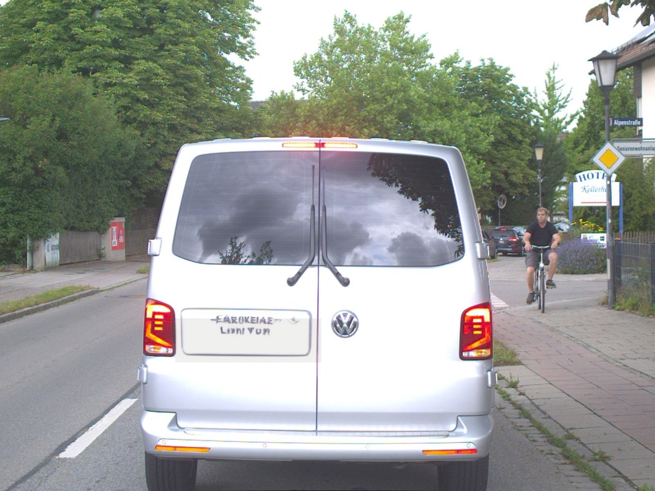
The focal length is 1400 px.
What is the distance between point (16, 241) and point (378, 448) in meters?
34.1

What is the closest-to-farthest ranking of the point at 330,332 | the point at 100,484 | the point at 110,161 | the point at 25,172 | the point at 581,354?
the point at 330,332, the point at 100,484, the point at 581,354, the point at 25,172, the point at 110,161

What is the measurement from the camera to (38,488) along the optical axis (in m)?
8.11

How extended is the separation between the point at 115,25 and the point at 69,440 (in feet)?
140

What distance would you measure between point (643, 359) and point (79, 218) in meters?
29.7

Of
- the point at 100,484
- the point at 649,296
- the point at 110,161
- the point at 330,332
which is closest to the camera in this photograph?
the point at 330,332

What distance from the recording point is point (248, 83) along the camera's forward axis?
184 feet

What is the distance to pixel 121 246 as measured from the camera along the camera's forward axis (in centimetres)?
4999

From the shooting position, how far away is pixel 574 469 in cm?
888

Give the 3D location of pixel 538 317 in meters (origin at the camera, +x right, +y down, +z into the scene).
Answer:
(3.21, 1.09, 21.34)

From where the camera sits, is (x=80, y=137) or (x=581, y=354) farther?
(x=80, y=137)

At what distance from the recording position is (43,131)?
38207 mm

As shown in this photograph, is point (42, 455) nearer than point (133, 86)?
Yes

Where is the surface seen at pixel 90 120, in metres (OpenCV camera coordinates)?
(-6.77, -3.55, 39.94)

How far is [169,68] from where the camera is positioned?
50627 millimetres

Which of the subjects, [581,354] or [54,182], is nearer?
[581,354]

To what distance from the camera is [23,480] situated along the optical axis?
8434 millimetres

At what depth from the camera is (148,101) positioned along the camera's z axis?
168 feet

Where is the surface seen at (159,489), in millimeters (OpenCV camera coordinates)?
(-872, 1261, 7298)

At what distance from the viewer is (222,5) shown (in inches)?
2164

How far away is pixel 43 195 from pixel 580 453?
31.9 meters

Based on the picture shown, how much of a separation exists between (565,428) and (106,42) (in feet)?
140

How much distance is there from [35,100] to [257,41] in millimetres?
18889
